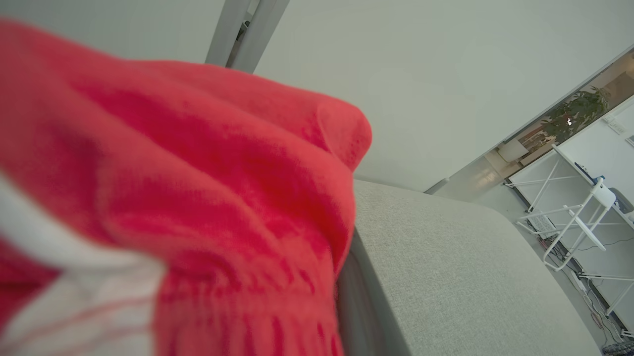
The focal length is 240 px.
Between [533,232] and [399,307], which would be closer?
[399,307]

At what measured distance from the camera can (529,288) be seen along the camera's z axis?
466mm

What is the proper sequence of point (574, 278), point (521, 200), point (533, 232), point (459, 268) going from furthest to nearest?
1. point (521, 200)
2. point (533, 232)
3. point (574, 278)
4. point (459, 268)

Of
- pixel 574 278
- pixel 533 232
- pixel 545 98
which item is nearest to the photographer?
pixel 545 98

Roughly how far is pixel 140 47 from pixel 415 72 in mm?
529

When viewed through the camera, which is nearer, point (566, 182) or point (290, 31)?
point (290, 31)

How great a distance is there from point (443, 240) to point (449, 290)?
0.315 ft

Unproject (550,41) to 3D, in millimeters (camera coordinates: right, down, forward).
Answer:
(590, -344, 580)

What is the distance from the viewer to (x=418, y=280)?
0.289 m

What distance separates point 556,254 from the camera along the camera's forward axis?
7.648 ft

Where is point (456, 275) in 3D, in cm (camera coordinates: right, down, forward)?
(20.1, 14.1, 34.3)

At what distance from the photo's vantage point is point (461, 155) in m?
0.919

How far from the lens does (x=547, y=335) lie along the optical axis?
384 millimetres

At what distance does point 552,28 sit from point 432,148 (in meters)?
0.413

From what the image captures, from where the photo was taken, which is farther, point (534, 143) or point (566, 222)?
point (534, 143)

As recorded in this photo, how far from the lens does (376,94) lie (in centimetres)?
56.6

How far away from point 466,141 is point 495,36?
1.303 ft

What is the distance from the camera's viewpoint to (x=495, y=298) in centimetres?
36.3

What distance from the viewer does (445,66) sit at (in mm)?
556

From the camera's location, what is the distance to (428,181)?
1.009 meters

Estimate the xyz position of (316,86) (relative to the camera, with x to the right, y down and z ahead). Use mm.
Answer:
(1, -190, 503)

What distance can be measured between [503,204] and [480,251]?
9.073ft

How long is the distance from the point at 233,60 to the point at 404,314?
0.451 meters
